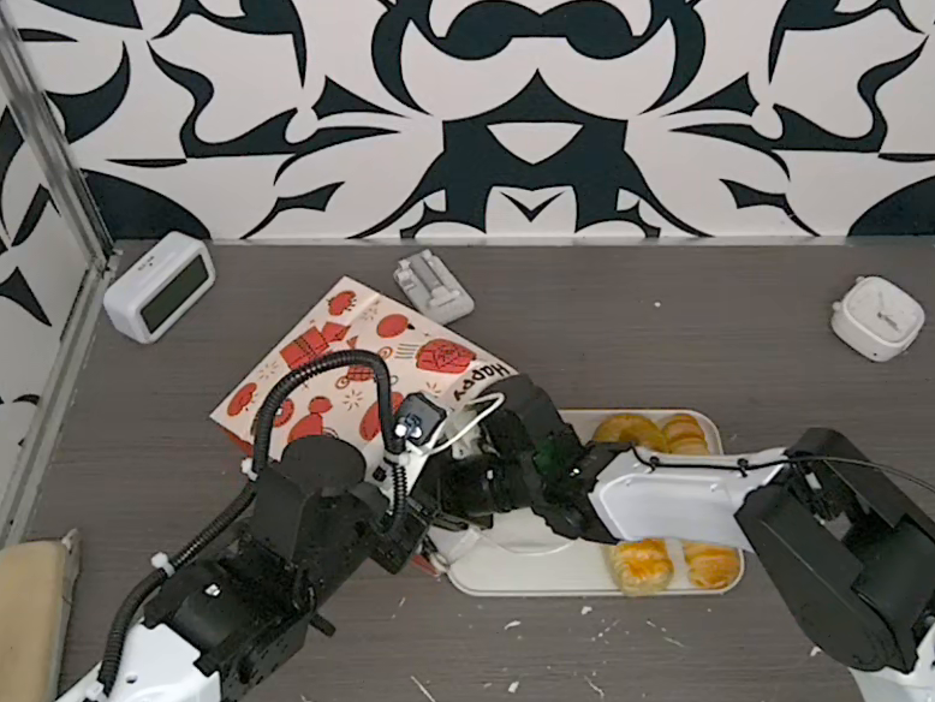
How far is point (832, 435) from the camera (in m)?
0.592
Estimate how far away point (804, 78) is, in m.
1.091
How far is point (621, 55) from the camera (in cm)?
106.8
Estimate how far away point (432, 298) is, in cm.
115.0
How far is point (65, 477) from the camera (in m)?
1.029
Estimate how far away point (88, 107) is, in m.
1.109
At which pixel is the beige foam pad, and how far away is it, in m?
(19, 640), 0.846 m
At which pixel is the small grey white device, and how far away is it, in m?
(424, 278), 1.169 m
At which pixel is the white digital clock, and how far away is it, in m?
(152, 298), 1.079 m
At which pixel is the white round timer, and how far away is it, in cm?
(882, 320), 110.9 cm
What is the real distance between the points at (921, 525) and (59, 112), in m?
1.046
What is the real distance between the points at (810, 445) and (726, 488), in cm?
6.2
